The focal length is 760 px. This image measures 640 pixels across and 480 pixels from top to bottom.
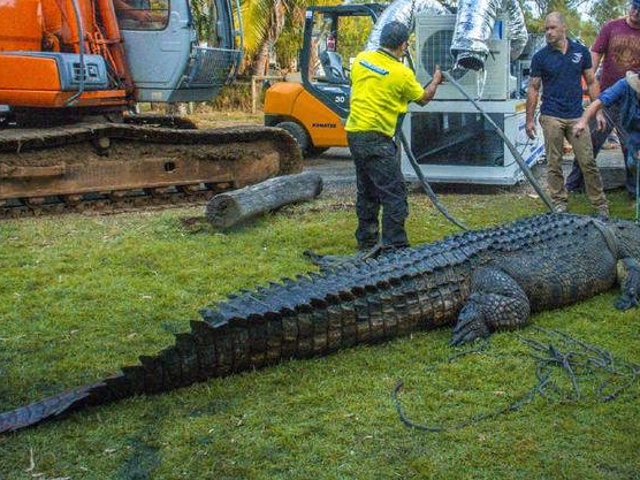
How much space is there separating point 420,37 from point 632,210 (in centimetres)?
307

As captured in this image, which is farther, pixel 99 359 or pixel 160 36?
pixel 160 36

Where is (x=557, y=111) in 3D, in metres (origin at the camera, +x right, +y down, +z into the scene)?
(2.28, -1.24, 7.39)

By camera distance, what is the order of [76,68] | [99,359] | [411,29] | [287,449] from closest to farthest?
[287,449] < [99,359] < [76,68] < [411,29]

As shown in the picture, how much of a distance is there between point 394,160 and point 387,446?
3.27m

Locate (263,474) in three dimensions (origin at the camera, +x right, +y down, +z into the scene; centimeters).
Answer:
(-22, 92, 300)

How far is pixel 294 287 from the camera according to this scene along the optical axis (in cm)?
417

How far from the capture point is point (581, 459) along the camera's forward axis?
3068 mm

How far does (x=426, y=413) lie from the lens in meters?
3.49

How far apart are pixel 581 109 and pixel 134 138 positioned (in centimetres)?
485

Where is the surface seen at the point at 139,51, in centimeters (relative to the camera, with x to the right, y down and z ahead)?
(-209, -219, 885)

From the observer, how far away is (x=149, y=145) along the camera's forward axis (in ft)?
29.1

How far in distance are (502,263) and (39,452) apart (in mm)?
2859

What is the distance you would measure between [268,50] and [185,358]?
21.1 meters

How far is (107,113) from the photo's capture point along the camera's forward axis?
907cm

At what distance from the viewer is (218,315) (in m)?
3.70

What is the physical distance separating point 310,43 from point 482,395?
30.3 ft

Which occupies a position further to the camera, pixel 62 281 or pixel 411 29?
pixel 411 29

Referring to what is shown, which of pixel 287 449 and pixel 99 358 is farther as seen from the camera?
pixel 99 358

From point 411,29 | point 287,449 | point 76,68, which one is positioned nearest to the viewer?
point 287,449

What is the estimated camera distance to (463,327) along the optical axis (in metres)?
4.36

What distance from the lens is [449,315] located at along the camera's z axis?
4.55m

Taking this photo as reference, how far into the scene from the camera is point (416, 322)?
4421 mm
